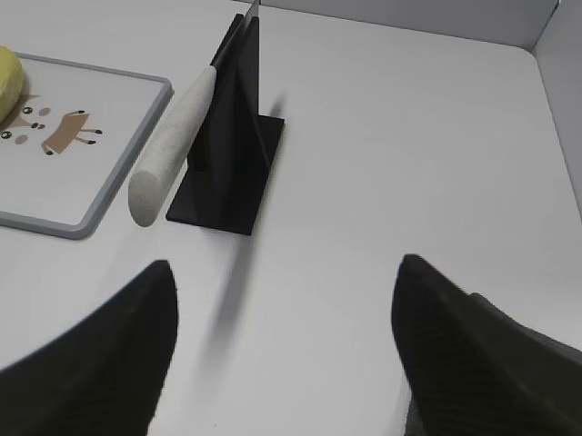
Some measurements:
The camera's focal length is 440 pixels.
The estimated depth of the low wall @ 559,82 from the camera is 54.8 centimeters.
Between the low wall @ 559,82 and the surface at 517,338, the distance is 57.3 centimeters.
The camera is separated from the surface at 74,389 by 6.9 centimeters.
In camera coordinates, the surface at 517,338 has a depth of 8.0 centimeters.
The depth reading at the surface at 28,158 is 42.9 centimeters.
